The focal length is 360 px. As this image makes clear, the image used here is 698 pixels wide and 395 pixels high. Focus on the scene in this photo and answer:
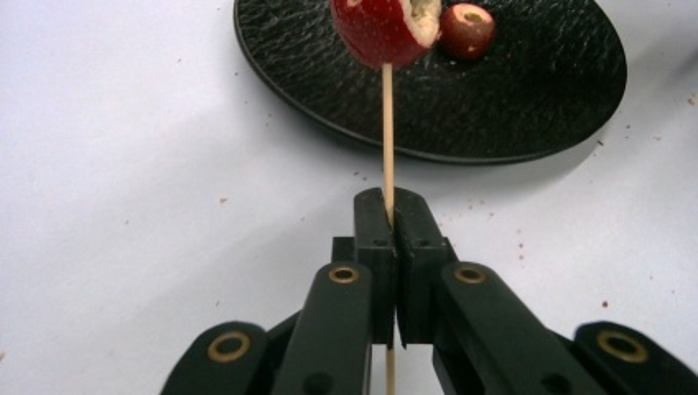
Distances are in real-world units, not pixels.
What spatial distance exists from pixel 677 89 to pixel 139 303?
11.79 inches

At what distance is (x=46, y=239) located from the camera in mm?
134

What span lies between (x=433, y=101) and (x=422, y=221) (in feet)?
0.348

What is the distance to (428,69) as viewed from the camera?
0.618 ft

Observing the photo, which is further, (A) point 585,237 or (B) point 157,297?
(A) point 585,237

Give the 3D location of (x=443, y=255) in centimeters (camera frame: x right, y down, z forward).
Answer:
(2.0, 1.2, 7.5)

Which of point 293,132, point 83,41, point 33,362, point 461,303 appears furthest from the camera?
point 83,41

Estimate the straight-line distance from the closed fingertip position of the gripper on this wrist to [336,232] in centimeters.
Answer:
3.6

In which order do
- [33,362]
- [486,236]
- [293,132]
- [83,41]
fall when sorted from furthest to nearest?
[83,41] > [293,132] > [486,236] > [33,362]

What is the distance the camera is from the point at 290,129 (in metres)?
0.171

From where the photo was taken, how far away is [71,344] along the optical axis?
0.117 metres

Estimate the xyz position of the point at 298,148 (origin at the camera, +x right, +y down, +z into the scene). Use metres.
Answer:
(-0.023, -0.023, 0.165)

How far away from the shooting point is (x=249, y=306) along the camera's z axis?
0.127 metres

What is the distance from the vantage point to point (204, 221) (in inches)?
5.64

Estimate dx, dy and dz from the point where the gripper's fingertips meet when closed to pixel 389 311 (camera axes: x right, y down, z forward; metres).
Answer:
(-0.001, 0.018, -0.034)

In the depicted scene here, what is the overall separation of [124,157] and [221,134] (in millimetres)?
42

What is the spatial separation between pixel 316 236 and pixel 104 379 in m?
0.083

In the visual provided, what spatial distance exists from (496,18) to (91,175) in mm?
233

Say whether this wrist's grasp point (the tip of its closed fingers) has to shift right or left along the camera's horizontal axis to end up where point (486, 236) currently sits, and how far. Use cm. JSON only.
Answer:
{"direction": "right", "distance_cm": 4.8}

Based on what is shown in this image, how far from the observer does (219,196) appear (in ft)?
0.490

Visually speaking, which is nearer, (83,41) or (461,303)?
(461,303)

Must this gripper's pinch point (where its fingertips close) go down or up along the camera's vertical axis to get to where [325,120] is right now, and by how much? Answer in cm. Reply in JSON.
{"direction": "up", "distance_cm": 3.8}

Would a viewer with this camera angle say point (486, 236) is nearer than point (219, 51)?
Yes

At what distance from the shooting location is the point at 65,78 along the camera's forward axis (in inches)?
6.97

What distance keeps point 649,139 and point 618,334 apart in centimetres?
18.2

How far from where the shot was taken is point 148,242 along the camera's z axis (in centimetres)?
13.7

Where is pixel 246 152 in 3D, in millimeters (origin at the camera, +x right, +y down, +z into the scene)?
(-47, -21, 162)
